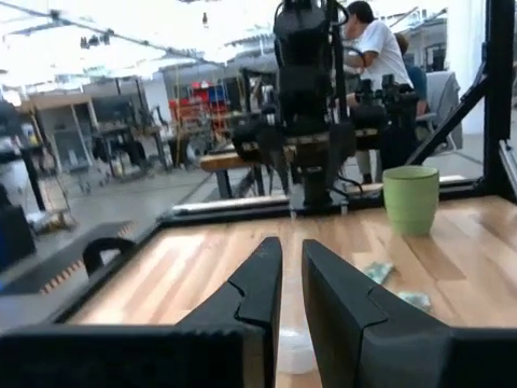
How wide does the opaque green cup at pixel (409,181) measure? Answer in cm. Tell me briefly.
roughly 8.2 centimeters

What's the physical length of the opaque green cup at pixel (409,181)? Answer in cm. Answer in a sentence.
That's around 11.8 centimeters.

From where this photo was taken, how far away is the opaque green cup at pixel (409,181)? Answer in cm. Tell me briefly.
55.6 centimeters, roughly.

